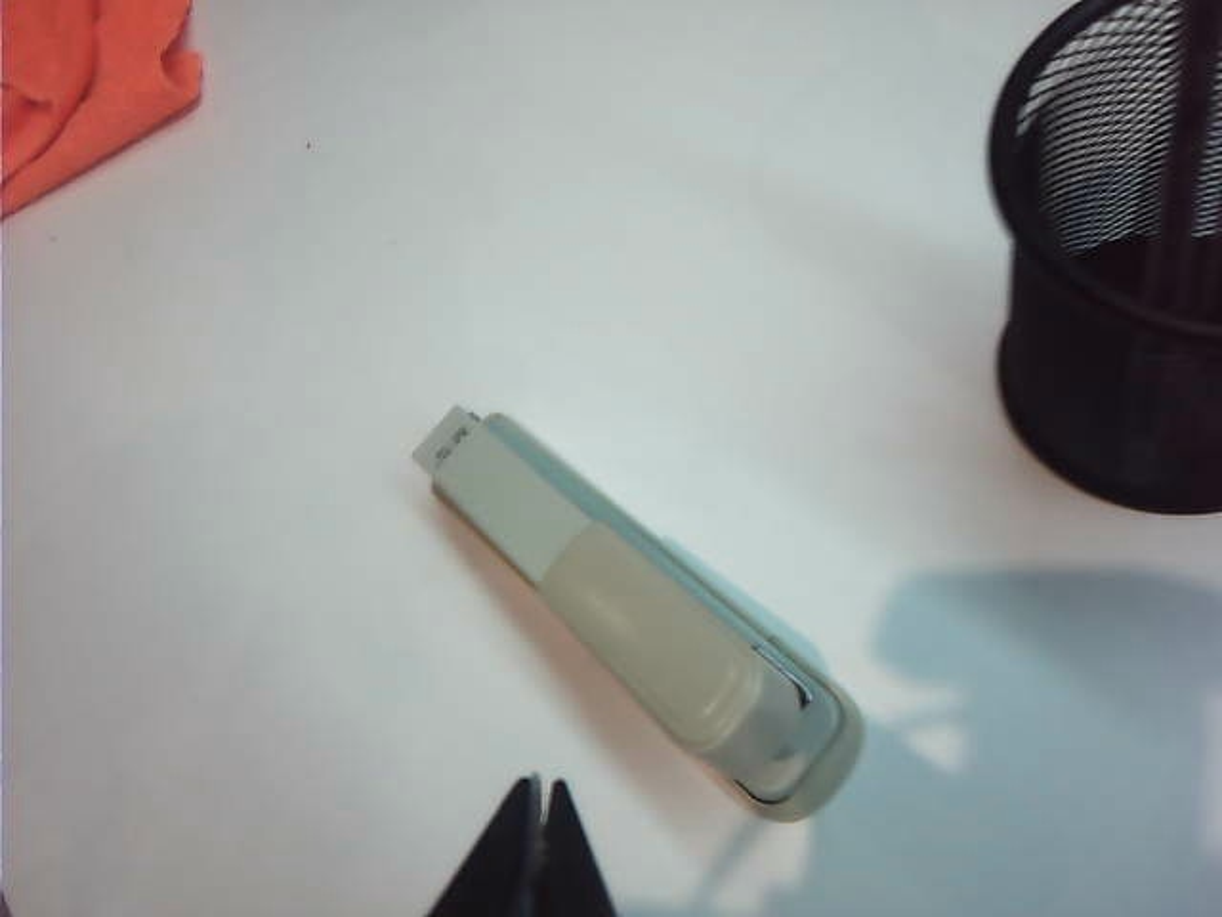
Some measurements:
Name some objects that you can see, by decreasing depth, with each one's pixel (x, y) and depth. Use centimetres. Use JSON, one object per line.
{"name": "orange cloth", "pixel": [84, 81], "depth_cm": 48.4}
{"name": "black mesh pen holder", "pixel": [1106, 138], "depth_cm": 19.9}

